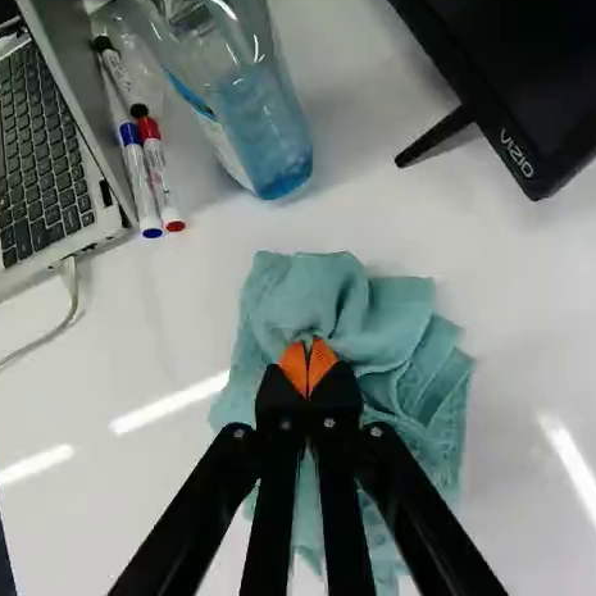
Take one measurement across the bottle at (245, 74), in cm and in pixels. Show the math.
Actual size ≈ 5.6 cm
Opposite edges: (184, 98), (282, 60)
Apparent size = √((282 − 184)² + (98 − 60)²) = 105 px
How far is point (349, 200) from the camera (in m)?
0.24
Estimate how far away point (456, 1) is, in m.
0.17
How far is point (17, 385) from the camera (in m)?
0.26
